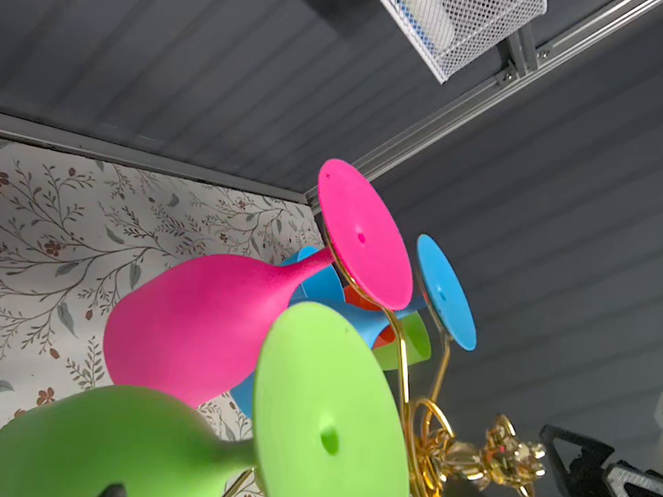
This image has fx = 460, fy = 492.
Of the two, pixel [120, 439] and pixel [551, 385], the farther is pixel [551, 385].
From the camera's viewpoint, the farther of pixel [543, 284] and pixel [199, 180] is pixel [543, 284].
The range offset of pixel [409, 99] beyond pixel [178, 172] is 17 centimeters.
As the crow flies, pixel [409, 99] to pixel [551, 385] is 50 centimeters.
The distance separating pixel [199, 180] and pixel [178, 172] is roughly 4 centimeters.
